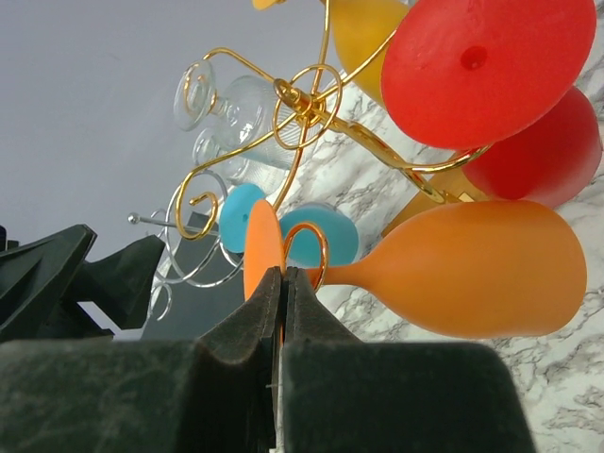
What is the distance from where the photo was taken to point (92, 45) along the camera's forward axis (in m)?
0.515

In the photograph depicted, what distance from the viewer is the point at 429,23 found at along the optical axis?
0.493 ft

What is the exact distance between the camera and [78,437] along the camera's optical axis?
29mm

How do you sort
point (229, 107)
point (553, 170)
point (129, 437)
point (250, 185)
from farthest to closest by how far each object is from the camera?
point (250, 185), point (229, 107), point (553, 170), point (129, 437)

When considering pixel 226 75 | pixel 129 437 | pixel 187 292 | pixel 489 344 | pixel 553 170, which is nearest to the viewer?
pixel 129 437

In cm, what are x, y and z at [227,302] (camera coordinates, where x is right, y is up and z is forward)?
(-14.6, -13.9, 70.1)

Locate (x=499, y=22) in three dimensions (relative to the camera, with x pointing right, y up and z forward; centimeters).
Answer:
(7.1, 7.6, 13.4)

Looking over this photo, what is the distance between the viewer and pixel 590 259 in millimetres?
379

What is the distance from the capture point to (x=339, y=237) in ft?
1.519

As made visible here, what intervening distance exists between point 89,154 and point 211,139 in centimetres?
33.4

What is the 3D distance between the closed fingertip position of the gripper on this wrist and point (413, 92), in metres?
0.091

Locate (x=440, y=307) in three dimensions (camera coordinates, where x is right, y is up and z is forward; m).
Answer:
(0.065, -0.037, 0.176)

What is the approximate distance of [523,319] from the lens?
0.179 meters

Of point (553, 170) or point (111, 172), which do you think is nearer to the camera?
point (553, 170)

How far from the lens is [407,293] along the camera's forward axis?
0.178m

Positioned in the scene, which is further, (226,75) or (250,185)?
(226,75)

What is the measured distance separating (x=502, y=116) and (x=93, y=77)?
0.604 m

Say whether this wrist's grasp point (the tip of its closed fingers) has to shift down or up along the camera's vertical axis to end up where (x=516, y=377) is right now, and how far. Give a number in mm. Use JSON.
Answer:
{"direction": "down", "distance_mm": 145}

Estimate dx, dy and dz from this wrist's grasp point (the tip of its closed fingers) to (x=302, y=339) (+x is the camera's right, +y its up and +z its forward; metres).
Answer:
(0.005, -0.004, -0.070)

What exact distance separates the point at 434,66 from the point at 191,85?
205mm

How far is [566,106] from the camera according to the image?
192 mm

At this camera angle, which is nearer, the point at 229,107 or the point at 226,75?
the point at 229,107

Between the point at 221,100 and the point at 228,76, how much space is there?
1.245ft

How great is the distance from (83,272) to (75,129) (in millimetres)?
423

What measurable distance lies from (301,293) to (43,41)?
584 millimetres

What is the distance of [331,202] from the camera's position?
62.9cm

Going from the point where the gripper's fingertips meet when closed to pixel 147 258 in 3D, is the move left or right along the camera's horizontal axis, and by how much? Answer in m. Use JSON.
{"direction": "left", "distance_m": 0.113}
